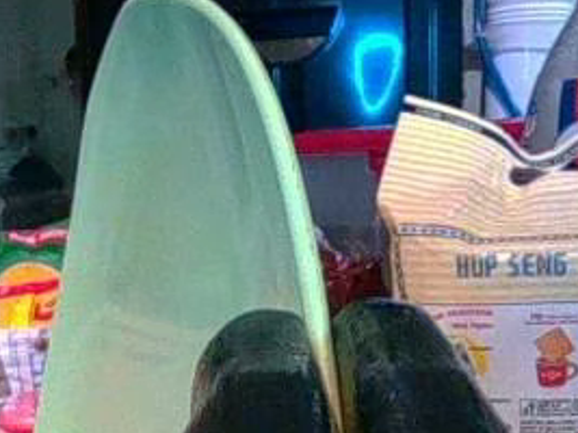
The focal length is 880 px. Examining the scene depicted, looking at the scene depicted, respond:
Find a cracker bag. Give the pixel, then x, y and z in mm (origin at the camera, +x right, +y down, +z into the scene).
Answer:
[576,308], at (117, 38, 355)

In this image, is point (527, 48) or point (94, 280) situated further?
point (527, 48)

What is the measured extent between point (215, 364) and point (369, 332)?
0.015 m

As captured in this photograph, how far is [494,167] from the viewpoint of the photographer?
0.409m

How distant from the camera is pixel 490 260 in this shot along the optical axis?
362 millimetres

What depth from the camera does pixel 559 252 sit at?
35.5cm

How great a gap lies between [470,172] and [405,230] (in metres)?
0.048

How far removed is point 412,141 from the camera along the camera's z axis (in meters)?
0.407

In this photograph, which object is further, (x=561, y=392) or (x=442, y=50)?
(x=442, y=50)

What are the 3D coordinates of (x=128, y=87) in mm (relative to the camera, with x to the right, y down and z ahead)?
(-36, -28, 195)

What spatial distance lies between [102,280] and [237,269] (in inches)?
2.77

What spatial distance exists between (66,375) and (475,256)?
0.189m

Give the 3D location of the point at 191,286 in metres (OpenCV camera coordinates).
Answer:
(-0.021, 0.015, 0.186)

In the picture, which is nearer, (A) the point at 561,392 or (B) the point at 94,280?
(B) the point at 94,280

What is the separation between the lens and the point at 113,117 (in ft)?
0.672

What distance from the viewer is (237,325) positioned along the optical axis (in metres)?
0.087

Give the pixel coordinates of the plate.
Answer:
[130,414]

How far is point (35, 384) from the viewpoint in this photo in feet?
1.631

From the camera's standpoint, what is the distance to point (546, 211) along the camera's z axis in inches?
14.91
